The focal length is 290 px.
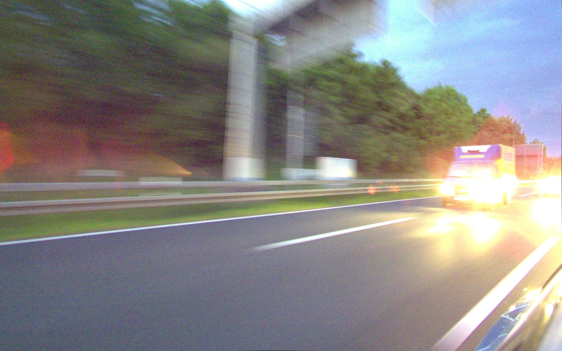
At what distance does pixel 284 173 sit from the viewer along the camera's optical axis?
18.4m

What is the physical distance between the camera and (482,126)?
54.7 m

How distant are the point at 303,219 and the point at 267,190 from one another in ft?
13.4

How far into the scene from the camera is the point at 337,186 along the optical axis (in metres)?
16.4

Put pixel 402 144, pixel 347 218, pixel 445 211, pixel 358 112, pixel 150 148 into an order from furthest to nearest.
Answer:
pixel 402 144 > pixel 358 112 > pixel 150 148 > pixel 445 211 > pixel 347 218

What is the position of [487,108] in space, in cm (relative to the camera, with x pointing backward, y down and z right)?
(-5878, -1243, 4253)

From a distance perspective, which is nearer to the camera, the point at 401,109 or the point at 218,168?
the point at 218,168

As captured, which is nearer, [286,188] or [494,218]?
[494,218]

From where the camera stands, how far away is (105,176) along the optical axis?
12.0 m

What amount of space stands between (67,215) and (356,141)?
21.4 m

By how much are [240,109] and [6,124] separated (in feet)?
28.6

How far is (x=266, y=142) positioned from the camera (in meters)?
20.3

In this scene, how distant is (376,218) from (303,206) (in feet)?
11.8

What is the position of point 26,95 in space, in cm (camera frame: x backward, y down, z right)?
(-998, -253, -862)

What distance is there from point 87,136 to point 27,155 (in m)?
2.21

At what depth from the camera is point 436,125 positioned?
33459 millimetres

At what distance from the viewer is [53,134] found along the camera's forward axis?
12.8m

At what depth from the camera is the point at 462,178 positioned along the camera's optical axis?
44.2ft

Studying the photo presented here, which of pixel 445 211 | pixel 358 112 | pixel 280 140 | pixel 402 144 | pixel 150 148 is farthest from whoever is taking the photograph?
pixel 402 144

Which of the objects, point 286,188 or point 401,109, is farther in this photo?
point 401,109

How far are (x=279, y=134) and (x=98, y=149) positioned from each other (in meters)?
11.2

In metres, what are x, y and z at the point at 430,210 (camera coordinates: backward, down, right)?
(-11.98, 1.51, 6.31)

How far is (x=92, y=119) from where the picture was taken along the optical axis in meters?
12.9
